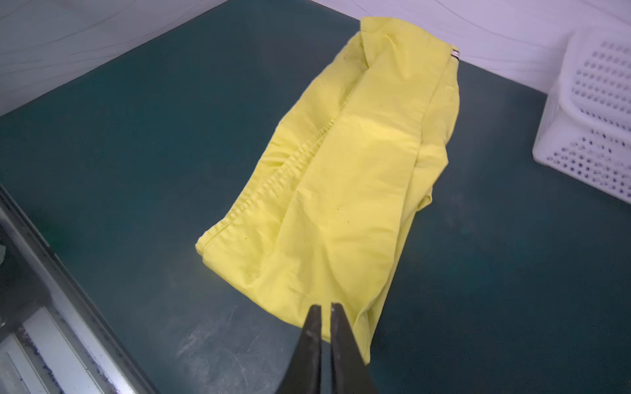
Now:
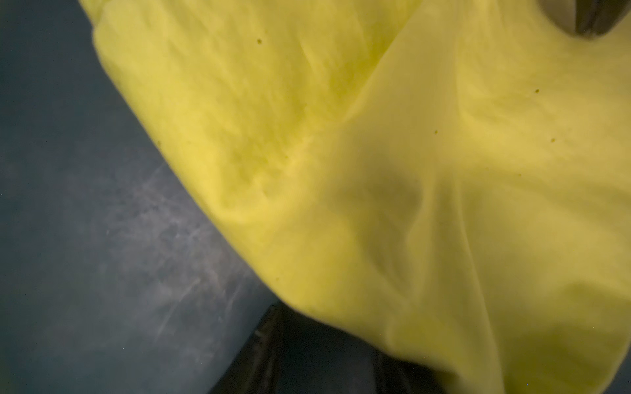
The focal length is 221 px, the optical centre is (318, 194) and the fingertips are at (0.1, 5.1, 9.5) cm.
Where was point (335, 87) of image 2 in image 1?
[271, 238]
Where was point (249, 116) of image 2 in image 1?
[247, 259]
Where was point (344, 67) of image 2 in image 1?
[272, 231]
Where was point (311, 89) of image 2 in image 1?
[263, 243]
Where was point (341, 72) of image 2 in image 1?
[271, 233]
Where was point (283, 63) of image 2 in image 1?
[254, 240]
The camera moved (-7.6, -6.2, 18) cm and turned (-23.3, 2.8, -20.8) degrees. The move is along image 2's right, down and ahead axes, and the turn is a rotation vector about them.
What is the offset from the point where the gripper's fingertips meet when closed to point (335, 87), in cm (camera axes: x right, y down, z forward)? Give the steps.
Same point in image 1: (271, 238)
Lens distortion: small
Corrected for the turn = (271, 238) rotated by (23.3, -2.8, 20.8) degrees = (262, 126)
Parallax in x = 262 - 335 = -73 px
Pixels from centre = 262 - 318 = -56 px
Depth = (focal length * move right - pixels from centre * move ahead) / parallax = (221 * (-7.6) - (-56) * 18) / (-73) = (-1679.6 - (-1008)) / (-73) = -671.6 / (-73) = 9.2 cm
Right of the camera: about 0.7 cm
Down from the camera: about -4.2 cm
Offset = (right, down, depth) - fingertips = (0.7, -4.2, 9.2) - (0.1, 5.1, 9.5) = (0.6, -9.3, -0.3) cm
Between the fingers? no
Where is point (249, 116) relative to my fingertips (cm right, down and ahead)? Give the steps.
Same point in image 1: (247, 259)
Lens distortion: small, but non-square pixels can throw off triangulation
Depth by eye: about 9.0 cm
Right of the camera: about -2.8 cm
Down from the camera: about -3.0 cm
Offset = (right, down, depth) - fingertips = (-2.8, -3.0, 9.0) - (0.1, 5.1, 9.5) = (-2.9, -8.1, -0.5) cm
Between the fingers? no
